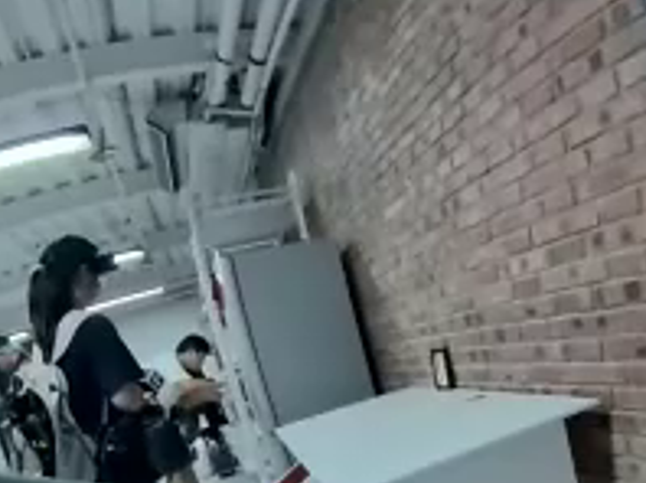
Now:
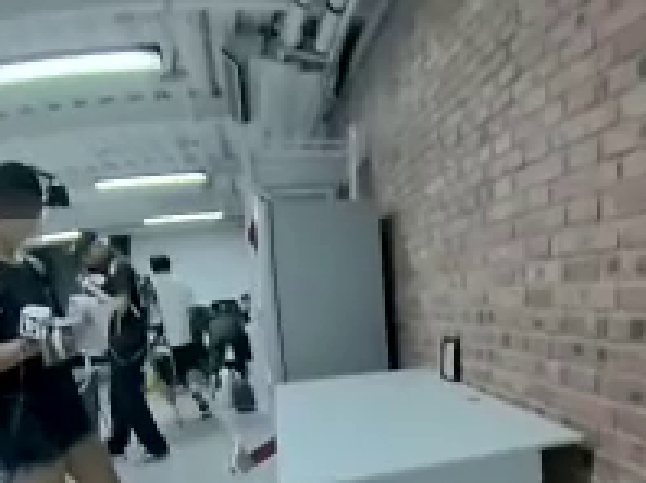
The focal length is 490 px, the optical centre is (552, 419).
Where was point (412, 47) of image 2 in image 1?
[344, 84]
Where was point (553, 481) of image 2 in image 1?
[578, 448]
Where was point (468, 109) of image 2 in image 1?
[418, 130]
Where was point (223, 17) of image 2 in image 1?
[142, 89]
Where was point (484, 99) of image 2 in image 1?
[434, 118]
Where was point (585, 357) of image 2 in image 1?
[585, 329]
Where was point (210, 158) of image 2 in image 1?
[144, 233]
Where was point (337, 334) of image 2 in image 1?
[319, 372]
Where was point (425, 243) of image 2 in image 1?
[392, 265]
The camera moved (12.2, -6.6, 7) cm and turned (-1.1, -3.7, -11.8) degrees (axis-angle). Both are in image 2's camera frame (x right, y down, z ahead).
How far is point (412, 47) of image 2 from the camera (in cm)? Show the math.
Match in image 1: (344, 84)
Lens distortion: too large to triangulate
Depth by eye ≈ 168.6 cm
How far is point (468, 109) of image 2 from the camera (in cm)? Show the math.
Match in image 1: (418, 130)
Lens distortion: too large to triangulate
Depth by eye ≈ 133.6 cm
